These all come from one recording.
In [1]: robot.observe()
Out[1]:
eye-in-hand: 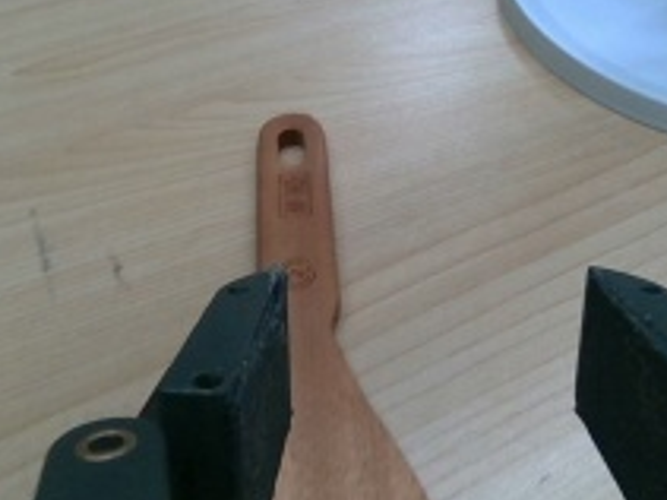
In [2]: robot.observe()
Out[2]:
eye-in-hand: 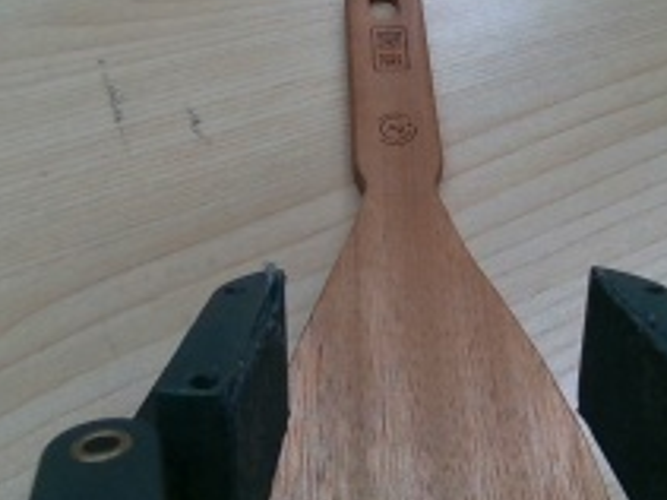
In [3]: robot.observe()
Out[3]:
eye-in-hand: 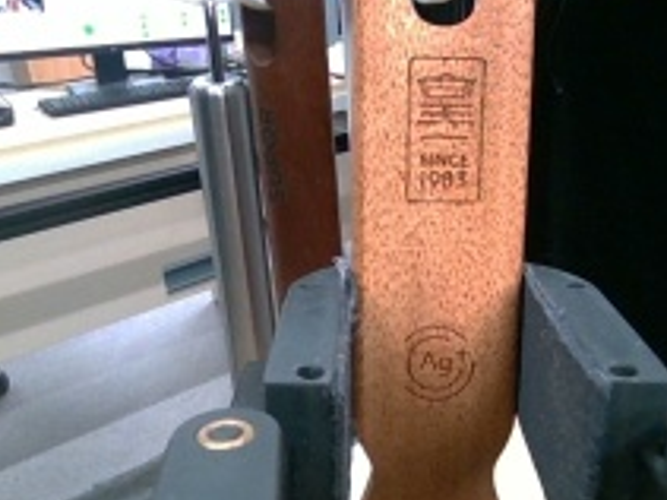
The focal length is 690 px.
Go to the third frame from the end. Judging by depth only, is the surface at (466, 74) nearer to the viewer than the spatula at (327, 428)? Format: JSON {"answer": false}
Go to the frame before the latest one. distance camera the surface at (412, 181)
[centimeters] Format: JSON {"answer_cm": 18.4}
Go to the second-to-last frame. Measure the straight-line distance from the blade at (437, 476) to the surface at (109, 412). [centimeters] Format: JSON {"answer_cm": 7.7}
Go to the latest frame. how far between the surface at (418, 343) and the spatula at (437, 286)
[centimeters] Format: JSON {"answer_cm": 0.9}
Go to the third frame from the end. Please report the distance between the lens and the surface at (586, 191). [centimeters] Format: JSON {"answer_cm": 24.8}
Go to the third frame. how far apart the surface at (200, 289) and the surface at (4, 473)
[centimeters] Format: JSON {"answer_cm": 58.7}
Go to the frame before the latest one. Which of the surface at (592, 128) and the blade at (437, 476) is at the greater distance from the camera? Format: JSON {"answer": "surface at (592, 128)"}
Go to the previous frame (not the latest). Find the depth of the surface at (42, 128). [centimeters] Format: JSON {"answer_cm": 21.0}
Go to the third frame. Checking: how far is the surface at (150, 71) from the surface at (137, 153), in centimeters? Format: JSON {"answer_cm": 51.6}
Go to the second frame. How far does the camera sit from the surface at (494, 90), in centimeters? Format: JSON {"answer_cm": 21.5}
